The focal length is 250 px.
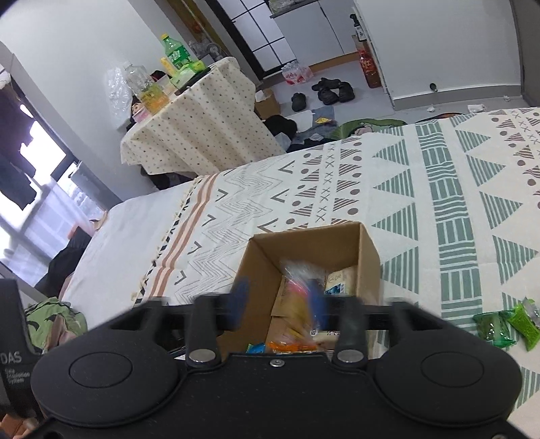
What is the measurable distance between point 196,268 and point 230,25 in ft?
10.388

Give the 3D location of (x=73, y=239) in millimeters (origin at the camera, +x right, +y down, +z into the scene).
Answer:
(-2063, 191, 1922)

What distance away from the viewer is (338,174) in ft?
1.581

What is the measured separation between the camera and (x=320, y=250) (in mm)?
309

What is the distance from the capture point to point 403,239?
0.321 metres

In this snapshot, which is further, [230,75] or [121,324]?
[230,75]

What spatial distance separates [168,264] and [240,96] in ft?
2.174

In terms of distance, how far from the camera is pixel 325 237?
0.290 meters

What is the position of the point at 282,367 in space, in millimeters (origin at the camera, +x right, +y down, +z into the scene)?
(1, 35, 53)

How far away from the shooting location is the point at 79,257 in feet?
6.057

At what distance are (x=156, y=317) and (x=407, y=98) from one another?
1558mm

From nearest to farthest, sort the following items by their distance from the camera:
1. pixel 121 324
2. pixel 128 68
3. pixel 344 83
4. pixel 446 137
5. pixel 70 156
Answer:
pixel 121 324 < pixel 446 137 < pixel 128 68 < pixel 344 83 < pixel 70 156

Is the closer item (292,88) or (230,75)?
(230,75)

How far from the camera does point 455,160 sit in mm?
345

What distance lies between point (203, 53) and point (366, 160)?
2865mm

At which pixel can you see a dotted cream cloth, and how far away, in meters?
[199, 124], 0.776 meters

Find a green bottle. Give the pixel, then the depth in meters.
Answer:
[176,52], 0.753 meters

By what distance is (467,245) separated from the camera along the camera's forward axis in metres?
0.259

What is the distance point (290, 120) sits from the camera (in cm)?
161.5
